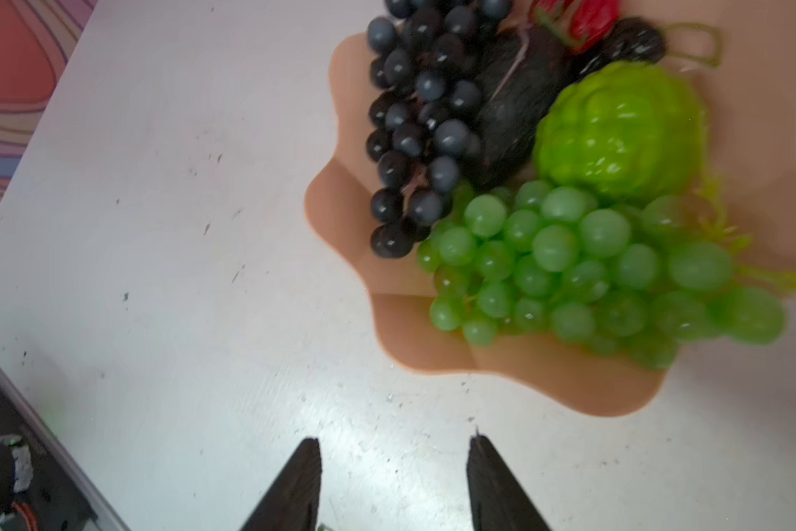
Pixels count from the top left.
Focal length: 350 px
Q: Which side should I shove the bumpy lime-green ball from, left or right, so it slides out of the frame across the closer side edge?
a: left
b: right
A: a
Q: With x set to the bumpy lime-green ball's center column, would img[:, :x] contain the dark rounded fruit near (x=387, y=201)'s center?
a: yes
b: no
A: a
